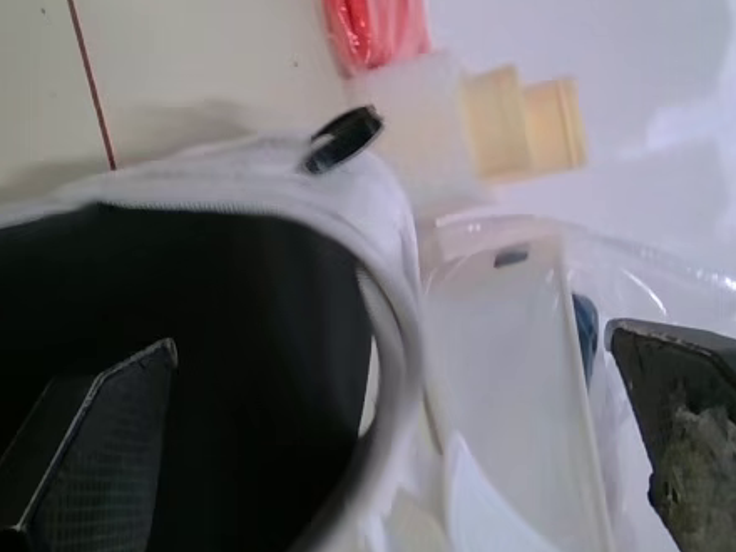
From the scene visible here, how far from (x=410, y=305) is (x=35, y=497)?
0.280 ft

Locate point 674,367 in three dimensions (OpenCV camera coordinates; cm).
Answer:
(3.9, 1.2, 8.6)

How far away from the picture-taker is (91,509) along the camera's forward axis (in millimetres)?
72

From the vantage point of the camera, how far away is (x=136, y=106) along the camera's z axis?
188 mm

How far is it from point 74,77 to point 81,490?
0.13 metres

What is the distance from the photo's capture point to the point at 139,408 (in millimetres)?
87

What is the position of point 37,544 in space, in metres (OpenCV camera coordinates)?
(-0.032, 0.026, 0.059)

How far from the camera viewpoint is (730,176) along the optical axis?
645 millimetres

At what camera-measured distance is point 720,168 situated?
0.65 meters

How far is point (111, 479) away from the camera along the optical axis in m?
0.08

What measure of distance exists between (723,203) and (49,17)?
0.65 metres

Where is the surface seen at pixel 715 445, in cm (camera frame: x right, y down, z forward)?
(4.0, 2.0, 7.8)

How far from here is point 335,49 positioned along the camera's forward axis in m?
0.42

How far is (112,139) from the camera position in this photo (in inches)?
6.87

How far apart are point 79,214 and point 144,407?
4.1cm

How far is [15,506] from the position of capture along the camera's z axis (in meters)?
0.06
